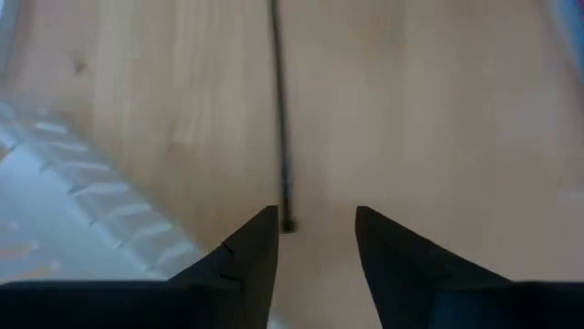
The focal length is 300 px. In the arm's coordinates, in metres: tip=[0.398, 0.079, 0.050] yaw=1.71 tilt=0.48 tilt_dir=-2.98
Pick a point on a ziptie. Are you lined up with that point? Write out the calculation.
Ziptie: at (280, 109)
Where the gripper would land: (314, 214)
Offset right in the picture ≈ -0.018 m
Offset up in the picture ≈ 0.055 m
Picture right, in the arm's axes = (cos(yaw), sin(yaw)) = (cos(1.71), sin(1.71)) = (-0.139, 0.990)
Picture up, in the arm's axes = (-sin(yaw), cos(yaw)) = (-0.990, -0.139)
Move = offset right * picture right + offset up * picture up = -0.018 * (-0.139, 0.990) + 0.055 * (-0.990, -0.139) = (-0.052, -0.025) m
Target = tip + move = (0.398, 0.079) + (-0.052, -0.025) = (0.346, 0.054) m
Distance to move = sqrt((-0.052)^2 + (-0.025)^2) = 0.058 m
Lined up (within 0.02 m)? 0.058 >= 0.02, so no
